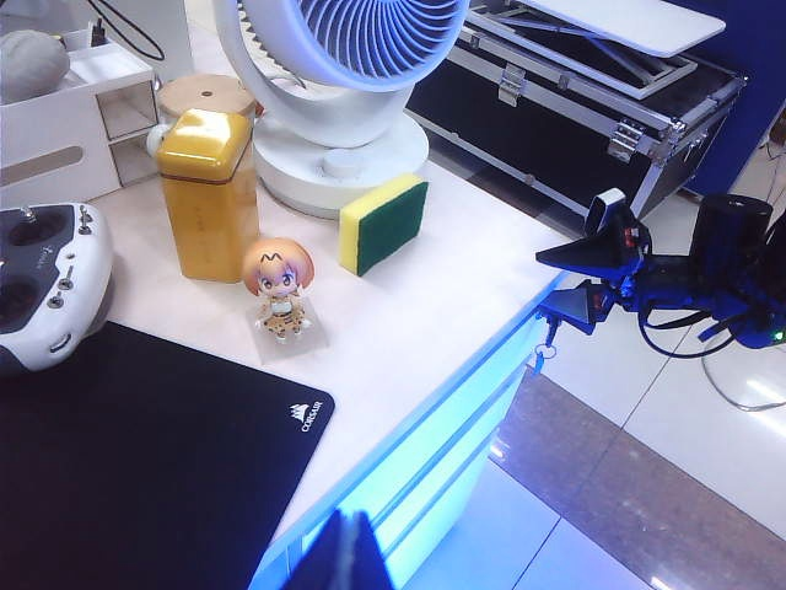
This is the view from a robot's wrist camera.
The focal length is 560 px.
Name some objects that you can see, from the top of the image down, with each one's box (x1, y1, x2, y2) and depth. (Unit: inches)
white fan: [214, 0, 469, 218], 24.0 in
white desk organizer: [0, 31, 157, 208], 21.8 in
gray yarn ball: [0, 31, 70, 104], 19.1 in
brown round lid container: [158, 74, 255, 118], 24.3 in
yellow plastic container: [156, 109, 259, 283], 17.5 in
yellow green sponge: [339, 175, 427, 275], 21.1 in
white remote controller: [0, 203, 113, 377], 17.6 in
anime figurine: [242, 237, 314, 342], 16.8 in
black mouse pad: [0, 323, 334, 590], 15.6 in

